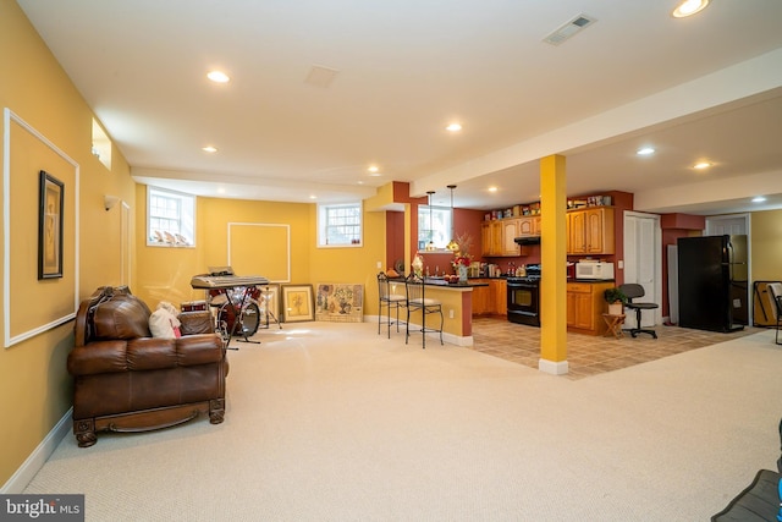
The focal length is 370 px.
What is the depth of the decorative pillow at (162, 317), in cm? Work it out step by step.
Opposite edges: (164, 301), (164, 338)
Real span ≈ 30.8 cm
Span in pixels = 338 - 301 = 37 px
Distance = focal length * real span / span in pixels = 370 * 30.8 / 37 = 308.0 cm
